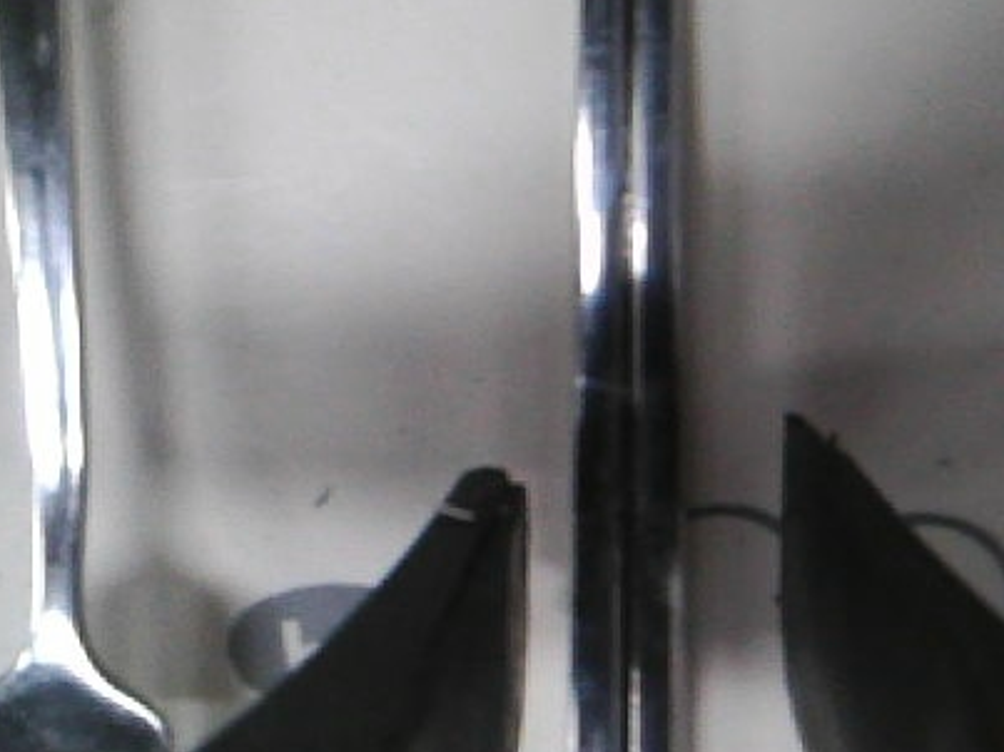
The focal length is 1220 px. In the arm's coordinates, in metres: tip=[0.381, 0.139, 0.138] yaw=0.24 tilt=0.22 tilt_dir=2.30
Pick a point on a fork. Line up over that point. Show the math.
Fork: at (53, 740)
Going straight down, the gripper lands at: (685, 491)
Error right in the picture ≈ -0.064 m
Error up in the picture ≈ -0.021 m
Picture right, in the arm's axes = (cos(yaw), sin(yaw)) = (cos(0.24), sin(0.24)) = (0.971, 0.238)
Picture up, in the arm's axes = (-sin(yaw), cos(yaw)) = (-0.238, 0.971)
Move = error right × picture right + error up × picture up = -0.064 × (0.971, 0.238) + (-0.021) × (-0.238, 0.971) = (-0.057, -0.036) m
Target = tip + move = (0.381, 0.139) + (-0.057, -0.036) = (0.324, 0.103) m
Length of the move = √((-0.057)² + (-0.036)²) = 0.067 m
Already lined up (within 0.02 m)? 0.067 ≥ 0.02, so no
